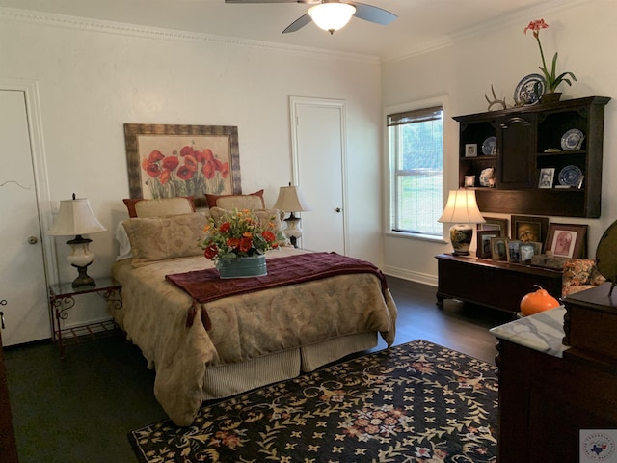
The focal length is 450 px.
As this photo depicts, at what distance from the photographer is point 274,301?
9.57 ft

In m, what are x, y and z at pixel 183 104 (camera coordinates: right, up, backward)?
(-1.24, 1.26, -4.45)

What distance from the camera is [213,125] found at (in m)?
4.61

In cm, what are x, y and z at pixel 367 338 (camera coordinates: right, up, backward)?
(45, -81, -340)

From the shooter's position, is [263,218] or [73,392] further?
[263,218]

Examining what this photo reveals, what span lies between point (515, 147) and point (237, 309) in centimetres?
291

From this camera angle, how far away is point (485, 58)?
4500mm

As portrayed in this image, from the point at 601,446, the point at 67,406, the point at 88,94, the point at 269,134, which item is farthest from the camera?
the point at 269,134

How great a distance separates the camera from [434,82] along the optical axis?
5047 millimetres

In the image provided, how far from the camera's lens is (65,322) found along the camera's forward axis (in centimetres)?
400

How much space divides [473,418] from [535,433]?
138 cm

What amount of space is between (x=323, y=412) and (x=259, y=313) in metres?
0.71

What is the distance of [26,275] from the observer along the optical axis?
12.6 feet

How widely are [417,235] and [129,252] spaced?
3274 millimetres

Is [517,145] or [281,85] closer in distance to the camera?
[517,145]

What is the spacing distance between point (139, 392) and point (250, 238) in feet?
4.05

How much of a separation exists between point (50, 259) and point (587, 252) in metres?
4.60

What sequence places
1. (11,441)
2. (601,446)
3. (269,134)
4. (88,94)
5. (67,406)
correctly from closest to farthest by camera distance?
(601,446) → (11,441) → (67,406) → (88,94) → (269,134)

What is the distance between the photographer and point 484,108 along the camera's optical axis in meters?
4.54

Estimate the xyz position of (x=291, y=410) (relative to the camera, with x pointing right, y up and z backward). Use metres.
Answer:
(-0.10, -1.04, -2.60)

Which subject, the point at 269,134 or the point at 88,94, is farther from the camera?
the point at 269,134

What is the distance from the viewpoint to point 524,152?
3.97 metres

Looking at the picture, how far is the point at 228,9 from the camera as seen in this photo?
12.5 ft
